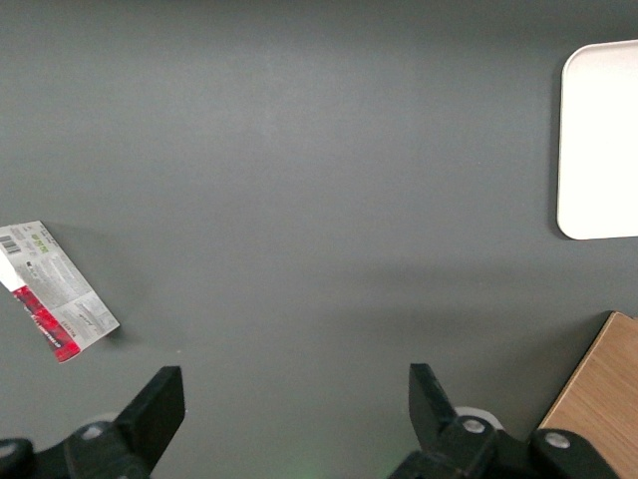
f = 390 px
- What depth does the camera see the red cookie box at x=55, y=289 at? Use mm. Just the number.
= 579
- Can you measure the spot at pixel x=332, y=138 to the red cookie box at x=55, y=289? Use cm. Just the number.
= 47
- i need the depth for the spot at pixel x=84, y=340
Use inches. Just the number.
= 22
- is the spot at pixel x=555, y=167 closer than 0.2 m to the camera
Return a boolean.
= false
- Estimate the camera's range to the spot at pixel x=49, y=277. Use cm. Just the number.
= 58
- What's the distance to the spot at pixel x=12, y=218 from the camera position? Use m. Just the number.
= 0.63
